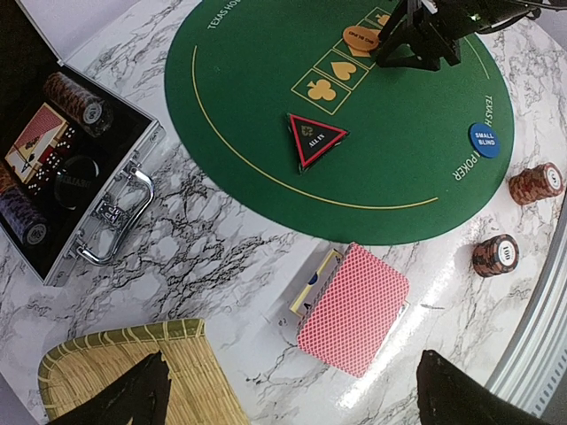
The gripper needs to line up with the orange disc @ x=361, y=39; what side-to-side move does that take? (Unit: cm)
9 right
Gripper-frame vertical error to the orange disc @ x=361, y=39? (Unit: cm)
16 up
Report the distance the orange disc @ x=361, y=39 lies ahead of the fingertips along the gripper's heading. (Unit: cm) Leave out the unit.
34
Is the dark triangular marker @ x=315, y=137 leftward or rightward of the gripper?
right
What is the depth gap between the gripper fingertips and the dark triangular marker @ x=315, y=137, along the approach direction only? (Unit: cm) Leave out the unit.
23
